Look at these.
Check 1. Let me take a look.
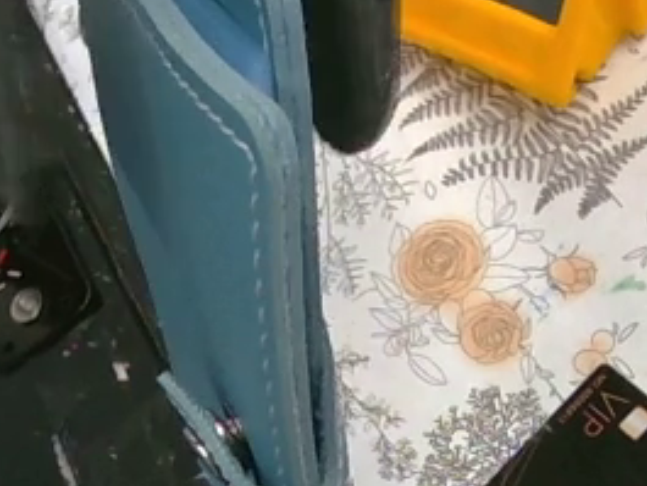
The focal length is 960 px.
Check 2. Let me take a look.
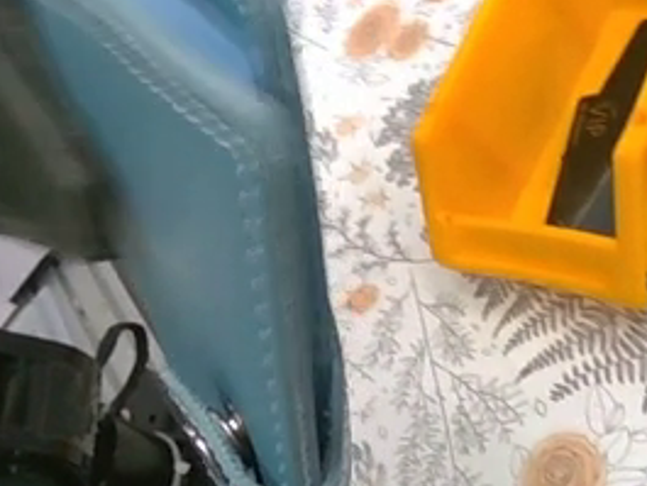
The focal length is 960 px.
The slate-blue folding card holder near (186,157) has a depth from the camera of 10 cm.
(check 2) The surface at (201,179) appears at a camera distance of 10 cm.
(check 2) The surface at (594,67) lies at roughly 51 cm from the camera.
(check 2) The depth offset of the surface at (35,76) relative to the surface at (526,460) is -29 cm.
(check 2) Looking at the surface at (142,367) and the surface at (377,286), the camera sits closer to the surface at (377,286).
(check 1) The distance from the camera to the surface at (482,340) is 39 cm.
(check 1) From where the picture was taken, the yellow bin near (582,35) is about 38 cm away.
